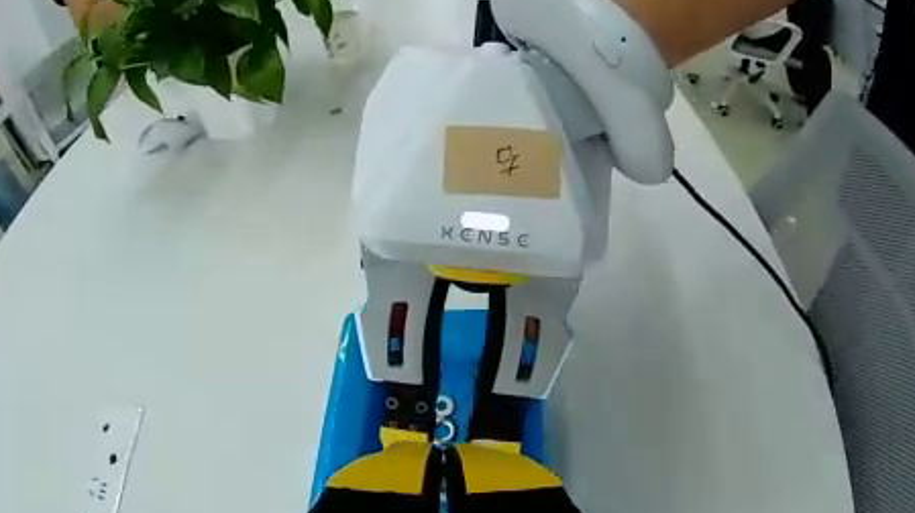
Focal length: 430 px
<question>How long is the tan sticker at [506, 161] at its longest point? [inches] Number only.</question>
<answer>1.0</answer>
